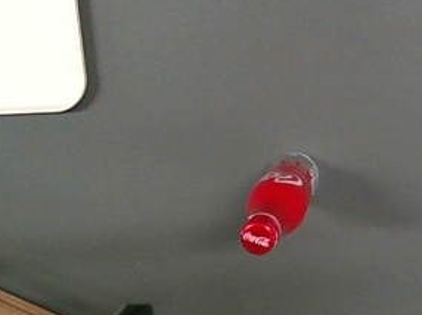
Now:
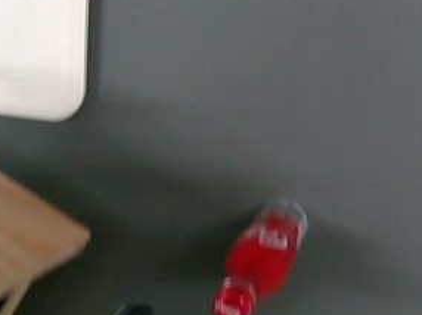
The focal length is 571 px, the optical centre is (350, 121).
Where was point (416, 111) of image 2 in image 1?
[404, 45]
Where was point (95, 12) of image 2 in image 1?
[84, 1]
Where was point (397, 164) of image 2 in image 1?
[394, 99]
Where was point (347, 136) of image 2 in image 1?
[342, 80]
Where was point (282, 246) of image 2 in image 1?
[298, 184]
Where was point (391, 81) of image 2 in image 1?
[376, 21]
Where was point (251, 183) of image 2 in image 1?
[259, 141]
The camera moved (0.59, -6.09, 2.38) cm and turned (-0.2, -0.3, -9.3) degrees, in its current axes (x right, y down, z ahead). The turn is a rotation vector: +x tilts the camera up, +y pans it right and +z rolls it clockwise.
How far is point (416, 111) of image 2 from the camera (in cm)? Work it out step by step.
In image 1: (404, 45)
Lens distortion: small
Corrected for the turn = (404, 45) rotated by (0.2, 0.3, 9.3) degrees = (419, 53)
Parallax in y = 53 − 111 = -58 px
Pixels from centre = 53 − 121 = -68 px
Depth = (focal length × move down − pixels from centre × move ahead) / parallax = (571 × (-6.09) − (-68) × 2.38) / (-58) = (-3477.39 − (-161.84)) / (-58) = -3315.55 / (-58) = 57.2 cm
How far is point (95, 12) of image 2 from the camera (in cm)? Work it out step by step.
In image 1: (84, 1)
Lens distortion: small
Corrected for the turn = (84, 1) rotated by (0.2, 0.3, 9.3) degrees = (110, -42)
Parallax in y = -42 − 12 = -54 px
Pixels from centre = -42 − 121 = -163 px
Depth = (focal length × move down − pixels from centre × move ahead) / parallax = (571 × (-6.09) − (-163) × 2.38) / (-54) = (-3477.39 − (-387.94)) / (-54) = -3089.45 / (-54) = 57.2 cm
